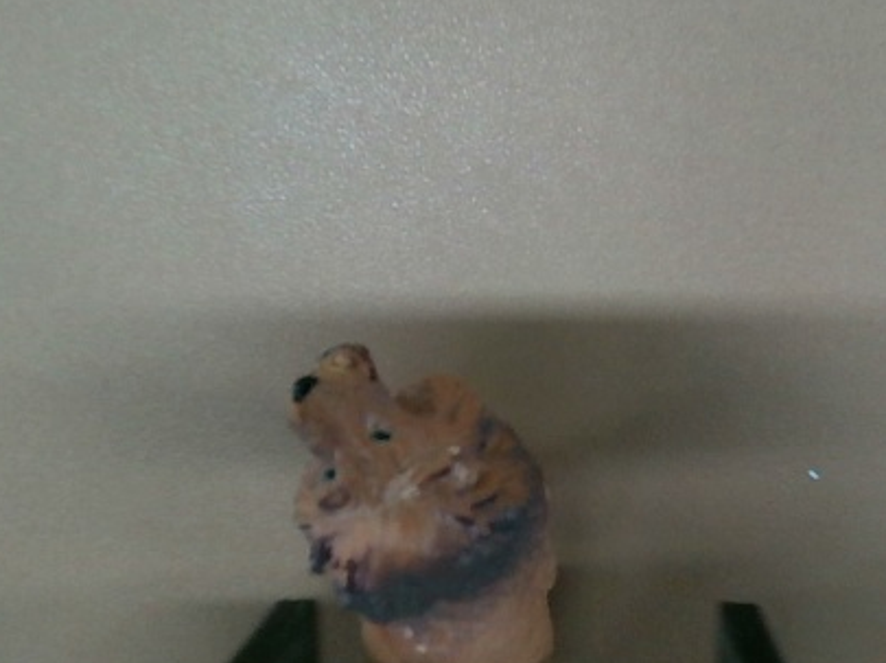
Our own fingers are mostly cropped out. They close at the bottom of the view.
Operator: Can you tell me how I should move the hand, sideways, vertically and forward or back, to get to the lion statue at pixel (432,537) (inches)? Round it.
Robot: 0 inches to the left, 2 inches up and 2 inches back.
